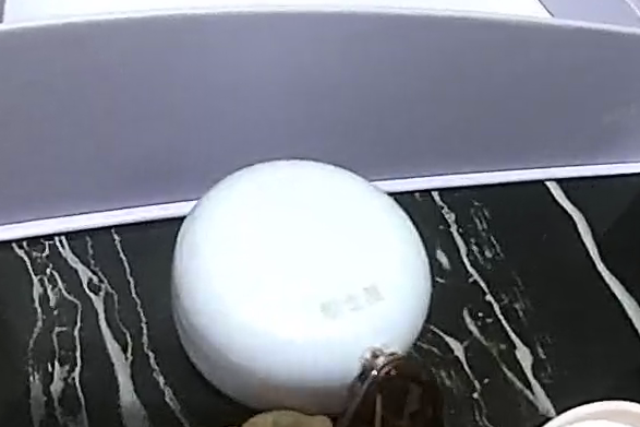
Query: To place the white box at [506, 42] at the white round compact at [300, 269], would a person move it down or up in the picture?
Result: Down
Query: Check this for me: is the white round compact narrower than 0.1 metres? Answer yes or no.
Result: Yes
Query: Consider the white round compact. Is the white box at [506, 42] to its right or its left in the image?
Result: Right
